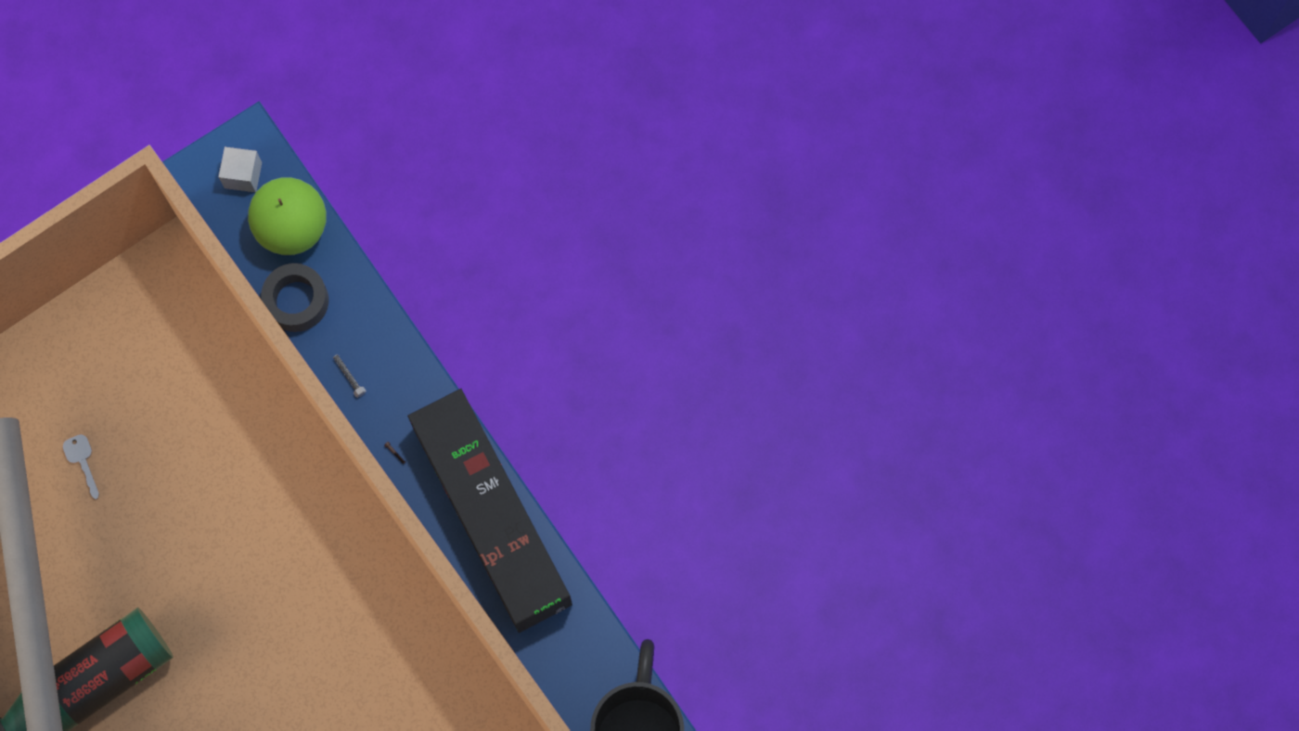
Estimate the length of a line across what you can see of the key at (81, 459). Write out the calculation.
Physical span ≈ 5.2 cm
Endpoints: (73, 437), (96, 498)
Apparent span = √((96 − 73)² + (498 − 437)²) = 65 px
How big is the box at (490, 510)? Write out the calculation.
Physical span ≈ 18.6 cm
Endpoints: (434, 402), (546, 618)
Apparent span = √((546 − 434)² + (618 − 402)²) = 243 px
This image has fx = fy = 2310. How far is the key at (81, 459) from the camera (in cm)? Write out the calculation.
Distance = focal length × physical span / apparent span = 2310 × 5.2 / 65 = 184.8 cm
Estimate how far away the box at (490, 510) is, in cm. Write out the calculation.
Distance = focal length × physical span / apparent span = 2310 × 18.6 / 243 = 176.8 cm
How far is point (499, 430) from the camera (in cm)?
264.6
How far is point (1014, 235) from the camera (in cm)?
270.6
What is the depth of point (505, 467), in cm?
178.1
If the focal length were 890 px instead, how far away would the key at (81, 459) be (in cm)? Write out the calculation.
Distance = focal length × physical span / apparent span = 890 × 5.2 / 65 = 71.2 cm
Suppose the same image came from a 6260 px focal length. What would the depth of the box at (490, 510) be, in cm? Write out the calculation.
Distance = focal length × physical span / apparent span = 6260 × 18.6 / 243 = 479.2 cm
